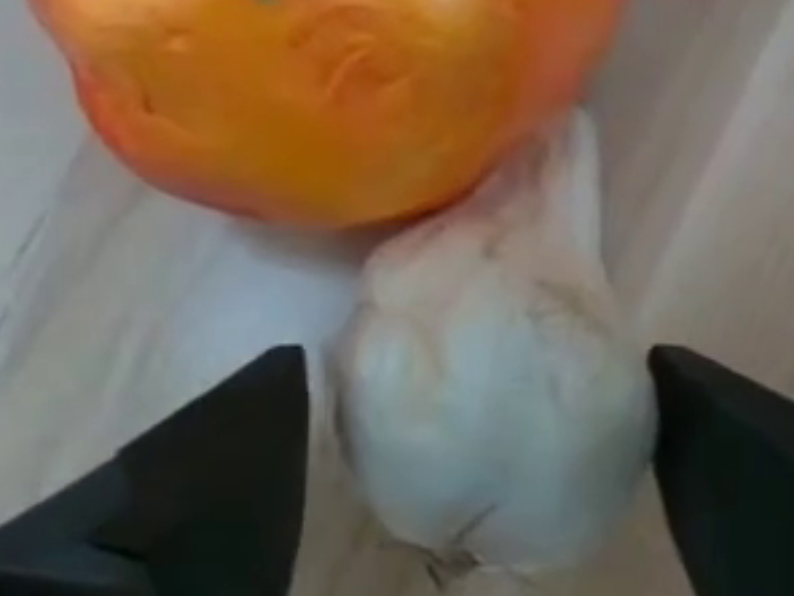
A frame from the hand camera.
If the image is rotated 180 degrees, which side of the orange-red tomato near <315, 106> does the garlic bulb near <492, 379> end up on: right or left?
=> left
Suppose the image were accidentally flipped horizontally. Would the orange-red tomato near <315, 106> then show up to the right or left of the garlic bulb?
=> right
